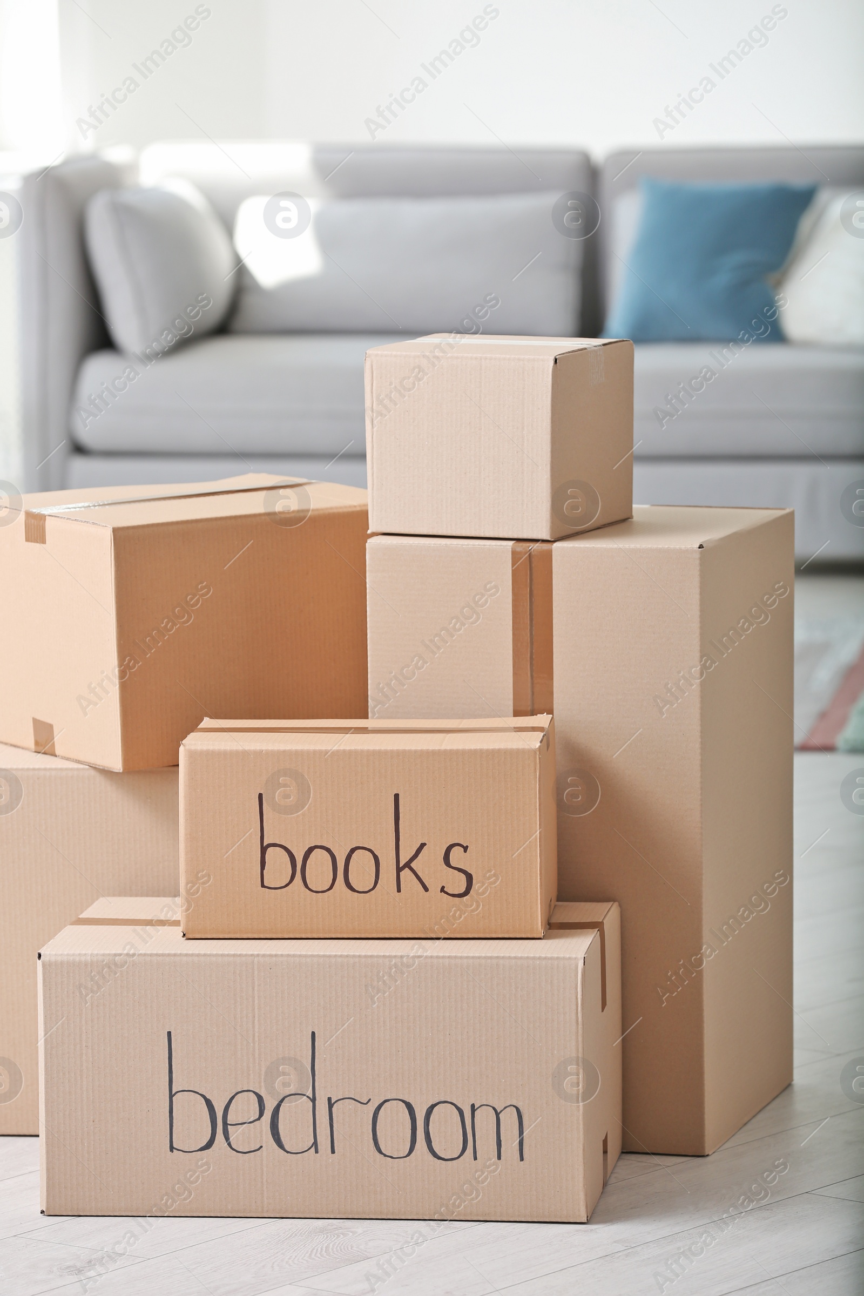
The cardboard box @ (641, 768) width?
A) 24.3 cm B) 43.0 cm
B) 43.0 cm
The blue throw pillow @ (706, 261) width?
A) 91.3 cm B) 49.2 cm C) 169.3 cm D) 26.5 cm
B) 49.2 cm
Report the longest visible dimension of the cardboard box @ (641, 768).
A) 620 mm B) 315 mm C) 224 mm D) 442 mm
A) 620 mm
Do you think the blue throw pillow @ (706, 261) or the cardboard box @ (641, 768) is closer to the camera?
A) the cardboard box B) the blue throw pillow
A) the cardboard box
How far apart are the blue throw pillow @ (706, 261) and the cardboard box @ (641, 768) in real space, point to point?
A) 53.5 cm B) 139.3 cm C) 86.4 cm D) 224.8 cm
D) 224.8 cm
